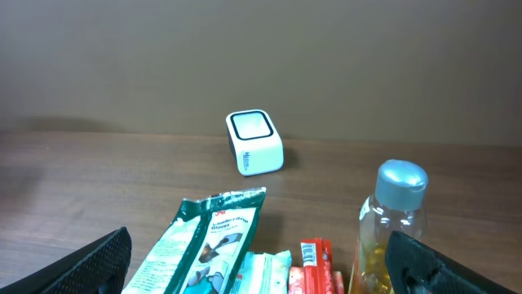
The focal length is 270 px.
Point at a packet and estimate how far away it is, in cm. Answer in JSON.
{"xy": [191, 264], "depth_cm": 29.2}
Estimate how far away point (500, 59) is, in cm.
48.2
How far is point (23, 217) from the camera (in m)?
0.409
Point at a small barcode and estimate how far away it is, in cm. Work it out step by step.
Position in the image: (307, 247)
Edges: (308, 244), (309, 266)
Size in pixels = √((309 − 308)² + (266 − 244)²) = 22 px
Physical size ≈ 2.4 cm
Depth = focal length × physical size / size in pixels = 270 × 2.4 / 22 = 29.5 cm
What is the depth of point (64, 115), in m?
0.742
